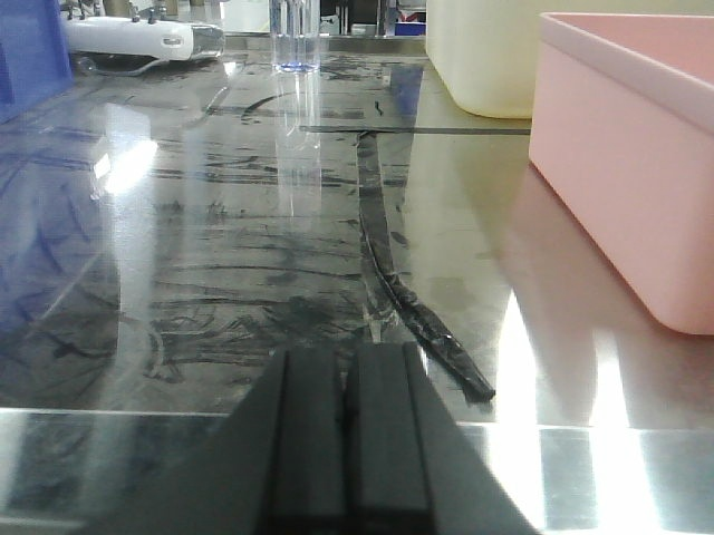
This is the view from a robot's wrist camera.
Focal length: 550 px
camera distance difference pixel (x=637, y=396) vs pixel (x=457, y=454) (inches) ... 5
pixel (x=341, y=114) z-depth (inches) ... 20
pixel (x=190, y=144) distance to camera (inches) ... 17
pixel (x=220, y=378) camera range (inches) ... 8
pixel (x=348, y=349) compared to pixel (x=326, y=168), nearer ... pixel (x=348, y=349)
